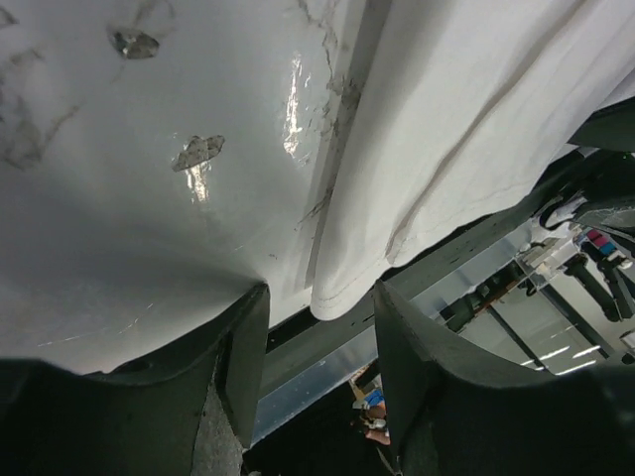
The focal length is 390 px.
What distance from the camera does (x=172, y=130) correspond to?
0.067 metres

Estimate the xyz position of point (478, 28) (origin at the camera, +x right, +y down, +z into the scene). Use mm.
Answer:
(37, -50, 90)

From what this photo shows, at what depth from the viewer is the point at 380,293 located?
13.0cm

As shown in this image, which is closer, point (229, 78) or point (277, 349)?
point (229, 78)

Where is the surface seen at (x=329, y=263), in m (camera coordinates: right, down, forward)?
(0.002, 0.009, 0.143)

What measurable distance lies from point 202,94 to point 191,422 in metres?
0.055

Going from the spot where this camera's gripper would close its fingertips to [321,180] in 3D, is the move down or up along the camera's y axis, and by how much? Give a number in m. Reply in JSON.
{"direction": "up", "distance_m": 0.036}

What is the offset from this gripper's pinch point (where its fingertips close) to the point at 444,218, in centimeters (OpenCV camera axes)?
(6.1, -2.9, 4.0)

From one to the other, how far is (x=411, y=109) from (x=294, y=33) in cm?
4.1

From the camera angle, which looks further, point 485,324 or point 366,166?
point 485,324

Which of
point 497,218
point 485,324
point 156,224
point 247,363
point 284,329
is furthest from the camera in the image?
point 485,324

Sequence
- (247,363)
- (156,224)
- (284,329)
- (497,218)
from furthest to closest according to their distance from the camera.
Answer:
1. (497,218)
2. (284,329)
3. (247,363)
4. (156,224)

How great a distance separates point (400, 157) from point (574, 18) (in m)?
0.072

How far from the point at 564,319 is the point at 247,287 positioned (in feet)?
15.903

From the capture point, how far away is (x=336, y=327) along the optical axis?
28.8 cm

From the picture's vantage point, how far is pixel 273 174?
9.6 centimetres

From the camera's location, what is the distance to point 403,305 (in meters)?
0.112

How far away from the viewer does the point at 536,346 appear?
13.610 ft

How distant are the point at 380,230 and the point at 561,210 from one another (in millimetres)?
344

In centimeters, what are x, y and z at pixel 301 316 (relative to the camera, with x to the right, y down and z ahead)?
(-1.4, 4.8, 24.1)

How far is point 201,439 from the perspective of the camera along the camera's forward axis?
6.9cm

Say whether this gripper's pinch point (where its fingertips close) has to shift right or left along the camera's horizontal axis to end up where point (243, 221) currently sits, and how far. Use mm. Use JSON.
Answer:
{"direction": "left", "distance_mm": 20}

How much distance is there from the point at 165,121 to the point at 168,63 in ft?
0.035

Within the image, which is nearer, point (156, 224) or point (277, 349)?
point (156, 224)

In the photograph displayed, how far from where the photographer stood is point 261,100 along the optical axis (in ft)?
0.244

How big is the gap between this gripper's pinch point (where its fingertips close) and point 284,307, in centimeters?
4.5

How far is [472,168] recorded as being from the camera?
0.543 ft
